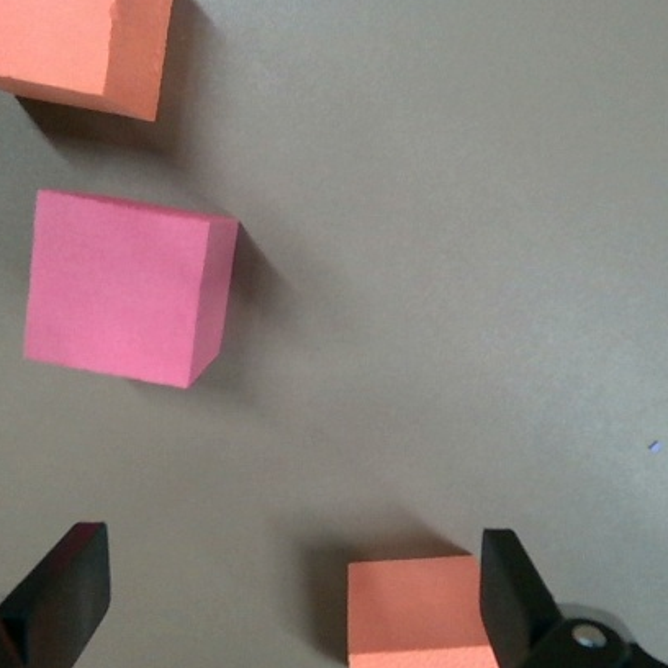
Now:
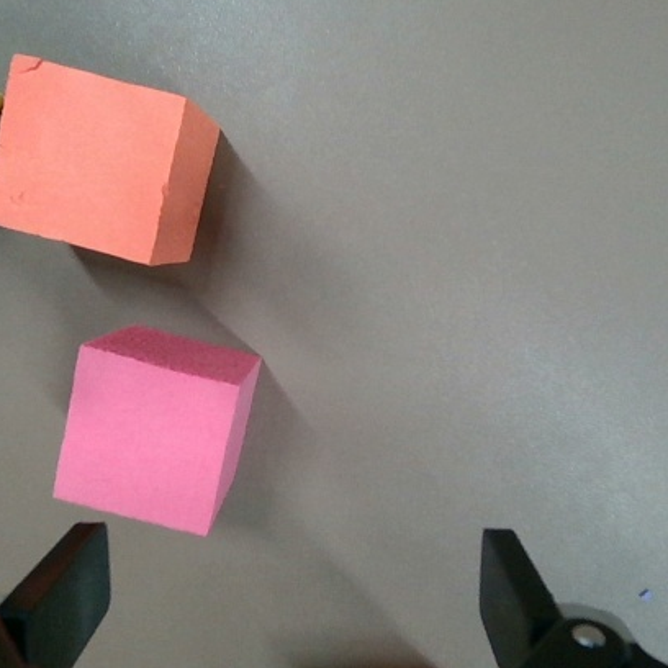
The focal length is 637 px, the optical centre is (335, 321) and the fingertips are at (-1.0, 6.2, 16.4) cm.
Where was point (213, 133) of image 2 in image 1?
out of view
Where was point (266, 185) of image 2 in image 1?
[232, 35]
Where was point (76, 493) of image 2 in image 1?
[46, 352]
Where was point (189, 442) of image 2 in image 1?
[160, 288]
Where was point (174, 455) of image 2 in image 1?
[146, 302]
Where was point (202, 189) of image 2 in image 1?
[160, 35]
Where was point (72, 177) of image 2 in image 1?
[12, 4]
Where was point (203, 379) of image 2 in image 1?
[171, 217]
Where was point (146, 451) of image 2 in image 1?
[116, 301]
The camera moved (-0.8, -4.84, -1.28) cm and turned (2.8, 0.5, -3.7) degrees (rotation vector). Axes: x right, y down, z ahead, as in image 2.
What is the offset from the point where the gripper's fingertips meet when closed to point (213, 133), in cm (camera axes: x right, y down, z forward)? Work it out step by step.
Match in image 1: out of view, so can't triangulate
Depth by eye ≈ 26.3 cm
Right of the camera = (x − centre x) × depth / focal length = (213 − 335) × 26.3 / 637 = -5.0 cm
Down from the camera = (y − centre y) × depth / focal length = (133 − 321) × 26.3 / 637 = -7.8 cm
Offset = (right, down, depth) − fingertips = (-5.0, -7.8, 26.3) − (-1.0, 6.2, 16.4) = (-4.0, -14.0, 9.9) cm
Between the fingers? no
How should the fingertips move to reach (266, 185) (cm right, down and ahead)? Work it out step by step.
Match in image 1: (232, 35)
Lens distortion: small
Corrected for the turn = (232, 35) rotated by (-2.8, -0.5, 3.7) degrees = (246, 65)
Parallax in y = 65 − 185 = -120 px
Pixels from centre = 65 − 321 = -256 px
Depth = (focal length × move down − pixels from centre × move ahead) / parallax = (637 × (-4.84) − (-256) × (-1.28)) / (-120) = (-3083.08 − 327.68) / (-120) = -3410.76 / (-120) = 28.4 cm
Right of the camera = (x − centre x) × depth / focal length = (266 − 335) × 28.4 / 637 = -3.1 cm
Down from the camera = (y − centre y) × depth / focal length = (185 − 321) × 28.4 / 637 = -6.1 cm
Offset = (right, down, depth) − fingertips = (-3.1, -6.1, 28.4) − (-1.0, 6.2, 16.4) = (-2.1, -12.3, 12.0) cm
Between the fingers? no
